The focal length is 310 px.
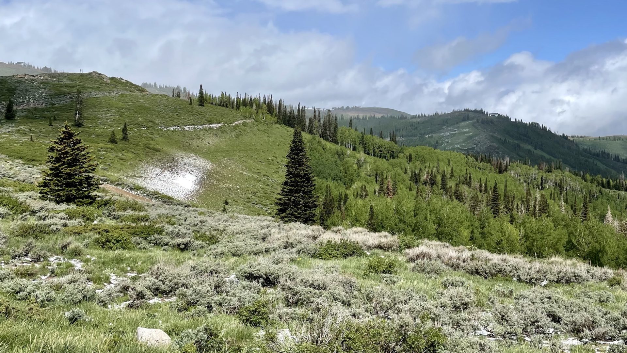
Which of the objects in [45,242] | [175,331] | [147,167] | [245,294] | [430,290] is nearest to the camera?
[175,331]

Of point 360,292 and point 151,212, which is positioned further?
point 151,212

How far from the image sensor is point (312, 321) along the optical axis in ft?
21.2

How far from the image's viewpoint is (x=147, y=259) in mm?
11531

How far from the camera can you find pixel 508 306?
8.17 metres

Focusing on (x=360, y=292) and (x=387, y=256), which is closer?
(x=360, y=292)

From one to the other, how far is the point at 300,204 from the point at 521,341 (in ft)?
139

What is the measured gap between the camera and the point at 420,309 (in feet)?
24.9

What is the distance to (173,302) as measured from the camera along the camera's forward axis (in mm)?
7820

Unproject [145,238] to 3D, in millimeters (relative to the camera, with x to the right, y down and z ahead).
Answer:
(-8165, 3031, 15219)

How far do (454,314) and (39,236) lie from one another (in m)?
15.0

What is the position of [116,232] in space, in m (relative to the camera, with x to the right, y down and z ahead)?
(-9.02, 2.57, 14.30)

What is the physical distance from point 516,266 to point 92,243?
58.0 ft

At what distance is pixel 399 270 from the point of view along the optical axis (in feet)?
40.3

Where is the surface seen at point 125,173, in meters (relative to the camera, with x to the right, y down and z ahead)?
(-33.25, -0.52, 55.50)

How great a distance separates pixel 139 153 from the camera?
6694 cm

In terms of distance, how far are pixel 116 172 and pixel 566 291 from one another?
6115 cm

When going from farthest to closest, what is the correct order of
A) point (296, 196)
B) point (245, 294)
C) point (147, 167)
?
point (147, 167) → point (296, 196) → point (245, 294)

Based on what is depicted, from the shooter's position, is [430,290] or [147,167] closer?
[430,290]

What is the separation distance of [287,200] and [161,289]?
4035cm

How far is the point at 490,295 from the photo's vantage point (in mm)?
9367

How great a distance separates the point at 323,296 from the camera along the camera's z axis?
8219 mm

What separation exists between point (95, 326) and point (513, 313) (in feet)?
30.2
